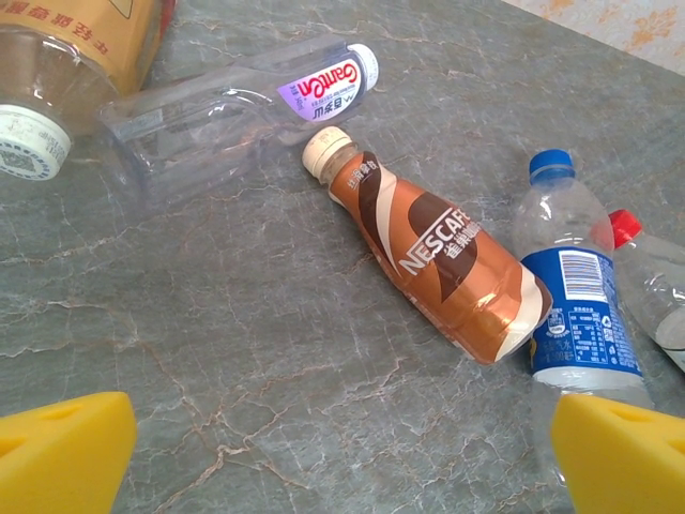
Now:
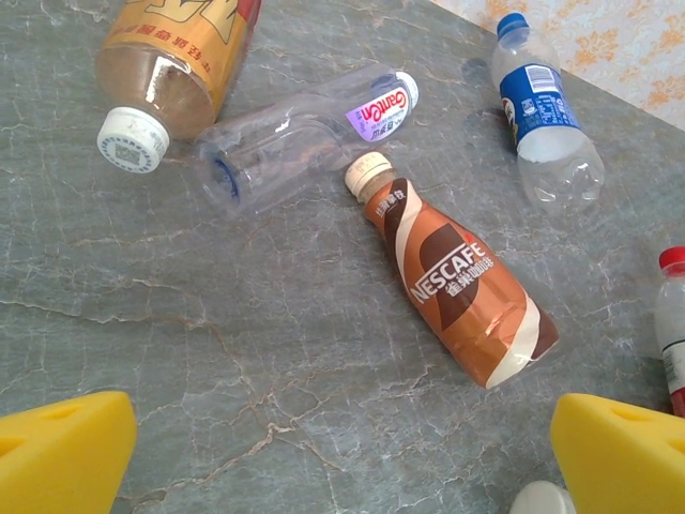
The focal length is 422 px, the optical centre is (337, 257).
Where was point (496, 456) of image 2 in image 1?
[480, 449]
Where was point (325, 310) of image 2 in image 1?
[278, 310]
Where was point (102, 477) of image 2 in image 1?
on the gripper
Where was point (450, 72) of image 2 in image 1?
[409, 29]
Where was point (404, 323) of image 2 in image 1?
[369, 316]
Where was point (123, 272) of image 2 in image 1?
[35, 295]
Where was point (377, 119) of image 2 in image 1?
[319, 95]
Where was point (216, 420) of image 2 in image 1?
[156, 450]
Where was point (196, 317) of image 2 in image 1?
[126, 336]
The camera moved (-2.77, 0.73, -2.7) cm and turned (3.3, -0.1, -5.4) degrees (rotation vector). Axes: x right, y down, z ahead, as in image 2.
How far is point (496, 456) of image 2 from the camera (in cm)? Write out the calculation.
Same point in image 1: (480, 449)
Lens distortion: small
Corrected for the turn = (480, 449) rotated by (-3.3, 0.1, 5.4) degrees = (465, 492)
Shift in y = 492 - 456 = 36 px
Pixels from centre = 492 - 257 = 235 px
Depth = (focal length * move down - pixels from centre * move ahead) / shift = (422 * 0.73 - 235 * (-2.7)) / 36 = (308.06 - (-634.5)) / 36 = 942.56 / 36 = 26.2 cm
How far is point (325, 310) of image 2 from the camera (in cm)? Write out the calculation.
Same point in image 1: (278, 310)
Lens distortion: small
Corrected for the turn = (278, 310) rotated by (-3.3, 0.1, 5.4) degrees = (272, 329)
Shift in x = 272 - 325 = -53 px
Pixels from centre = 272 - 337 = -65 px
Depth = (focal length * move right - pixels from centre * move ahead) / shift = (422 * (-2.77) - (-65) * (-2.7)) / (-53) = (-1168.94 - 175.5) / (-53) = -1344.44 / (-53) = 25.4 cm
